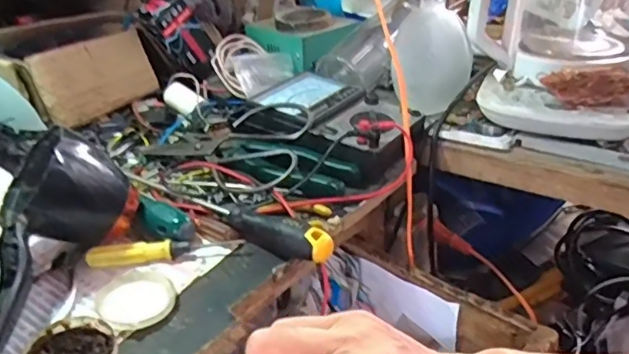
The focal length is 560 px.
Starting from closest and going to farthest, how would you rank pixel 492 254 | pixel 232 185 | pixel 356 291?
pixel 232 185 → pixel 356 291 → pixel 492 254

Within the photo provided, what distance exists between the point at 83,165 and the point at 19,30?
348 millimetres

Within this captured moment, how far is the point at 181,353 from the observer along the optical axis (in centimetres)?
37.5

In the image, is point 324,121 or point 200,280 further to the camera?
point 324,121

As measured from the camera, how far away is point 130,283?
0.42 metres

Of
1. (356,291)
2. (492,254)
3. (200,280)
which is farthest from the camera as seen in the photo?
(492,254)

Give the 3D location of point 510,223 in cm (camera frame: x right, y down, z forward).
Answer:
(31.6, 7.5, 90.7)

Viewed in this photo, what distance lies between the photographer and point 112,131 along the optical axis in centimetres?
63.5

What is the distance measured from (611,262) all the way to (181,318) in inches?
27.68

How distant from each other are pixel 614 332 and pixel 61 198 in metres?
0.73

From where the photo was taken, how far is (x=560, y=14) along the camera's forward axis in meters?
0.71

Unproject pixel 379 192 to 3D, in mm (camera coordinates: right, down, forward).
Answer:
(62, 14, 532)

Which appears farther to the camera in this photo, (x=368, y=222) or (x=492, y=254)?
(x=492, y=254)

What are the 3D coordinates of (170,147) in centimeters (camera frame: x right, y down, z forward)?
(-15.2, -3.1, 59.3)

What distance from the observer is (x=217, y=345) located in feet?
1.26

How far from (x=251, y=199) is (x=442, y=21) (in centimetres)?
28.4

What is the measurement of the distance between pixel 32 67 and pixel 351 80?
34.8cm

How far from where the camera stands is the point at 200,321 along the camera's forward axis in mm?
398

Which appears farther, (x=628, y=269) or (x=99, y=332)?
(x=628, y=269)

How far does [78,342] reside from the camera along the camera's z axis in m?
0.37

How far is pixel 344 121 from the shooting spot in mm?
570

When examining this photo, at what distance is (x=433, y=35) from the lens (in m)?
0.61

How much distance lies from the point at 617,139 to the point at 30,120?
1.965 ft
